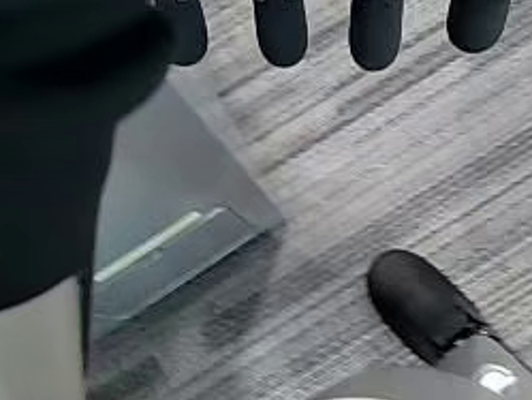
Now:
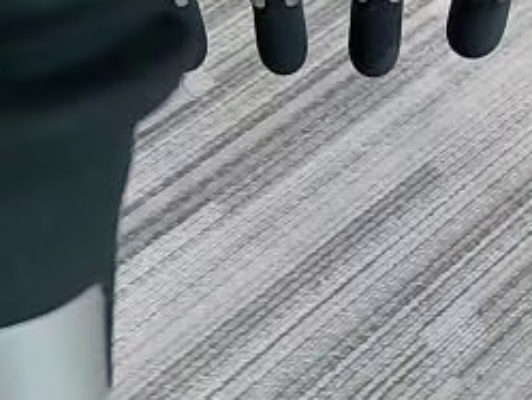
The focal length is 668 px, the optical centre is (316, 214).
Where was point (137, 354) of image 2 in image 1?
[389, 182]
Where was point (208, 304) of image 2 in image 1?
[452, 147]
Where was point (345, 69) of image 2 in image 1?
out of view
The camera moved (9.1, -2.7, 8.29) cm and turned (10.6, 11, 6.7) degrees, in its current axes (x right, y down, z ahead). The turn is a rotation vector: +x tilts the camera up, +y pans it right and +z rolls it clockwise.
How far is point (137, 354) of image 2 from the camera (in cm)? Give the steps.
Same point in image 1: (389, 182)
Lens distortion: small
Corrected for the turn = (389, 182) rotated by (-10.6, -11, -6.7) degrees = (263, 305)
Shift in x = 263 - 137 = 126 px
Pixels from centre = 263 - 316 = -53 px
Depth = (focal length * move right - pixels from centre * move ahead) / shift = (668 * 9.1 - (-53) * 8.29) / 126 = (6078.8 - (-439.37)) / 126 = 6518.17 / 126 = 51.7 cm
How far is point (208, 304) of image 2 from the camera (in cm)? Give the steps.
Same point in image 1: (452, 147)
Lens distortion: small
Corrected for the turn = (452, 147) rotated by (-10.6, -11, -6.7) degrees = (320, 263)
Shift in x = 320 - 208 = 112 px
Pixels from centre = 320 - 316 = 4 px
Depth = (focal length * move right - pixels from centre * move ahead) / shift = (668 * 9.1 - 4 * 8.29) / 112 = (6078.8 - 33.16) / 112 = 6045.64 / 112 = 54.0 cm
